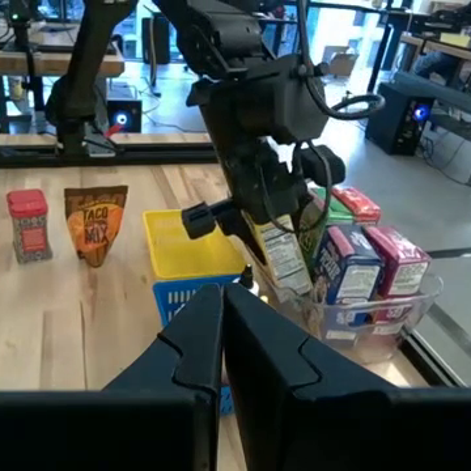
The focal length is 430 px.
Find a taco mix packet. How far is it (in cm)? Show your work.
Location: (94, 204)
Endpoints: (69, 228), (121, 225)
Apparent size = sqrt((121 - 69)^2 + (228 - 225)^2) = 52 px
Real size ≈ 6.8 cm
Distance from the camera = focal length * real size / apparent size = 430 * 6.8 / 52 = 56.2 cm
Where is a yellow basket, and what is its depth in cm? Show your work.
Location: (202, 257)
Endpoints: (149, 246), (227, 239)
Apparent size = sqrt((227 - 149)^2 + (246 - 239)^2) = 78 px
Real size ≈ 11.1 cm
Distance from the camera = focal length * real size / apparent size = 430 * 11.1 / 78 = 61.2 cm
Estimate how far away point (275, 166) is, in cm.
42.5
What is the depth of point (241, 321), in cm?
8.5
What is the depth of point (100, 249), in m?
0.58
